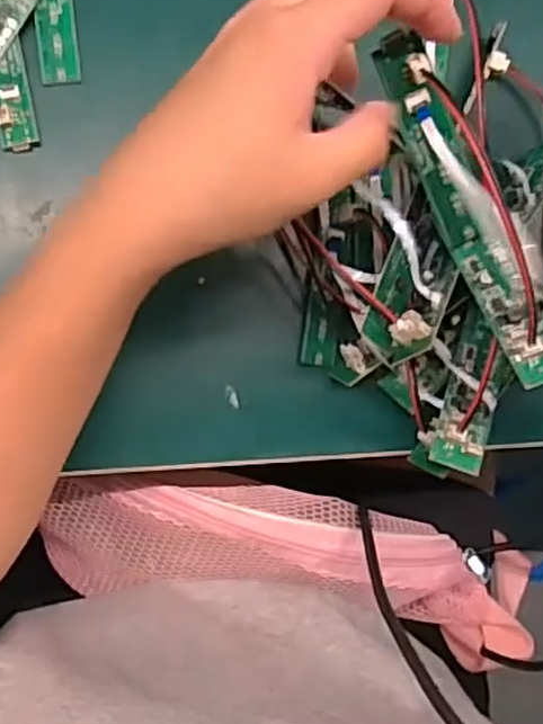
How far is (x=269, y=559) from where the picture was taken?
0.383 m

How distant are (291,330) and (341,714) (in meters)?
0.166

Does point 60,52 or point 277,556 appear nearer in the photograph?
point 60,52

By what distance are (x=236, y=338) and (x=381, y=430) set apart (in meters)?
0.080

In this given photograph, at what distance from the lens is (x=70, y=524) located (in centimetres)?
38.9

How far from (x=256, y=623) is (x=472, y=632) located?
0.160 meters

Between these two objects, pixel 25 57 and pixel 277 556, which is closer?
pixel 25 57

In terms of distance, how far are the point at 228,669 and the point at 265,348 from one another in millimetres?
142

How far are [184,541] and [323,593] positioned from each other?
77 millimetres

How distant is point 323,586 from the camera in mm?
386

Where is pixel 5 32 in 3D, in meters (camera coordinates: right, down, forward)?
(-0.119, -0.147, 0.322)

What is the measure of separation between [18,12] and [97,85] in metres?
0.045

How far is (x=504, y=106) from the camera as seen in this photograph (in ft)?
1.226

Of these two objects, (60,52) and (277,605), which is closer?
(60,52)

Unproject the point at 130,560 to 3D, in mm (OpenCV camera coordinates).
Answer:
(-78, 109, 393)

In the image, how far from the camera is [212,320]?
0.343 metres

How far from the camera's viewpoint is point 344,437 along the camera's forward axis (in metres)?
0.347

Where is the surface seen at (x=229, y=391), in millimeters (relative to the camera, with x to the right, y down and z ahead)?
(-20, 14, 342)

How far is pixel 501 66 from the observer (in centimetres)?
36.3

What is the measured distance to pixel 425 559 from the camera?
41.7 cm

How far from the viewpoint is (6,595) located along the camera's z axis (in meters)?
0.507
